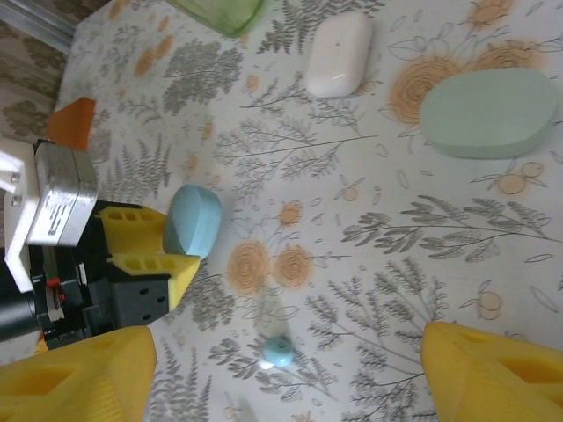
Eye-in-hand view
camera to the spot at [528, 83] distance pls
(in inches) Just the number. 6.2
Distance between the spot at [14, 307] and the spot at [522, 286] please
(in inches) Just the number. 10.5
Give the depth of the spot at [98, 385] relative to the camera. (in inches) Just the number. 2.7
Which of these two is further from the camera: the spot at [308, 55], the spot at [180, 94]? spot at [180, 94]
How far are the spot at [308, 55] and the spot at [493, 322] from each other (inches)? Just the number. 8.9
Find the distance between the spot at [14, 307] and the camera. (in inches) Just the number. 7.5
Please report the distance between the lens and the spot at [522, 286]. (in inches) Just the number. 6.4
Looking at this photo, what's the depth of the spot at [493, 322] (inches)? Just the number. 6.5
